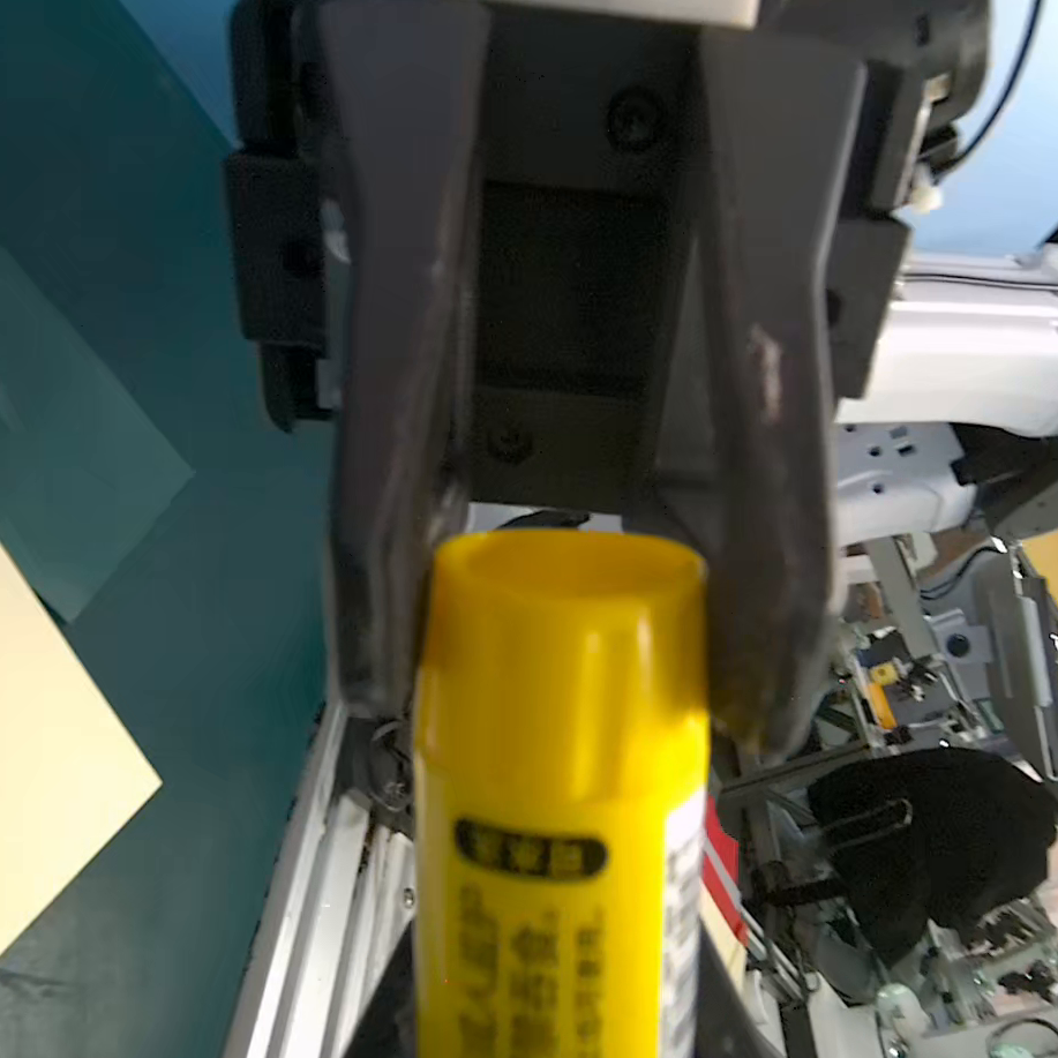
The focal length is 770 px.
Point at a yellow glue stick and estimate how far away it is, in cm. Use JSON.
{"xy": [579, 760], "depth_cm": 5.9}
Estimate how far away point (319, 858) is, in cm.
36.6
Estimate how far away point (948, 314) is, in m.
0.311
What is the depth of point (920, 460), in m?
0.387
